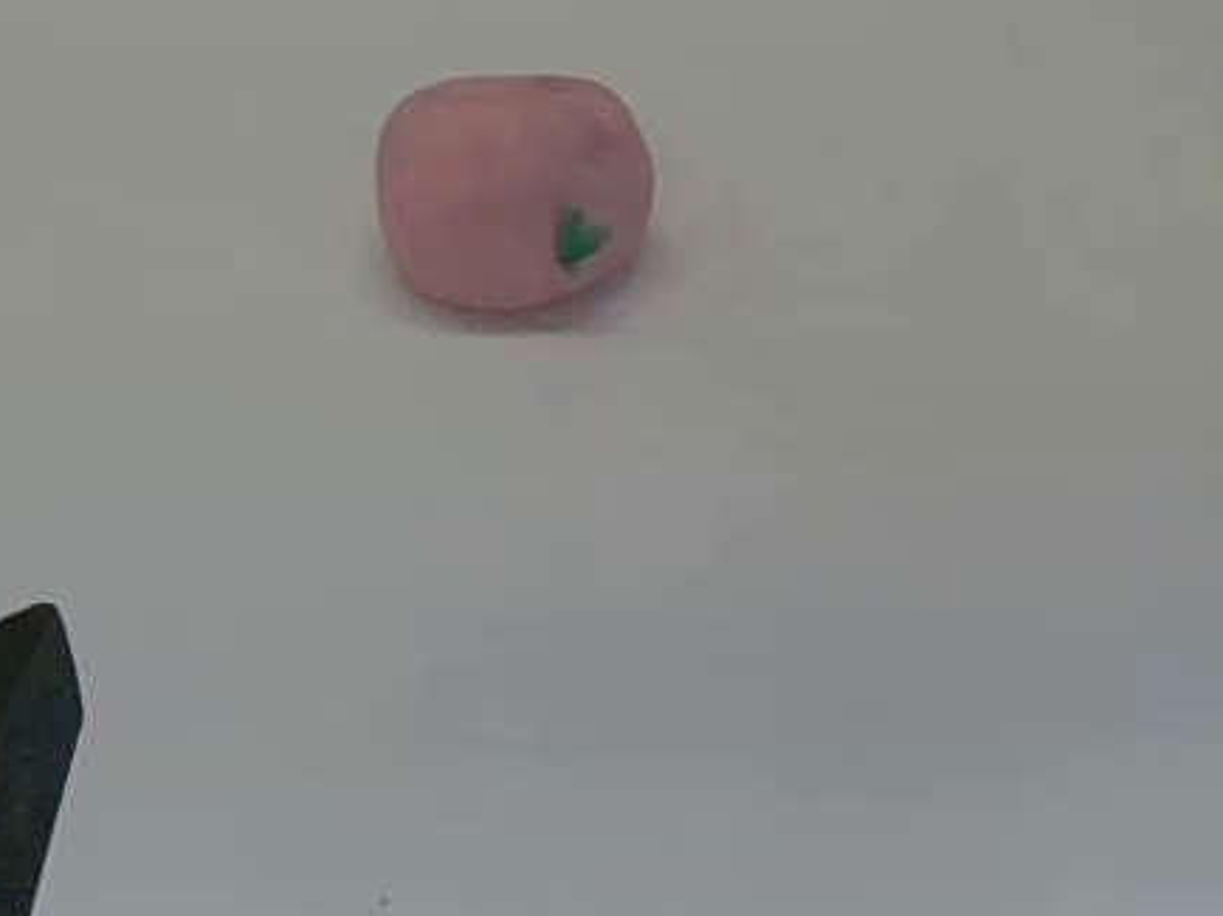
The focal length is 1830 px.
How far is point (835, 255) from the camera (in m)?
0.445
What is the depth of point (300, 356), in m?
0.416
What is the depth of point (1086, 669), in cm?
34.7
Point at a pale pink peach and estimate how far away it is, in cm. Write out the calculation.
Position in the image: (514, 147)
Opposite edges: (379, 195), (652, 195)
Span in pixels = 652 - 379 = 273 px
True span ≈ 6.2 cm
Depth = focal length * true span / span in pixels = 1830 * 6.2 / 273 = 41.6 cm
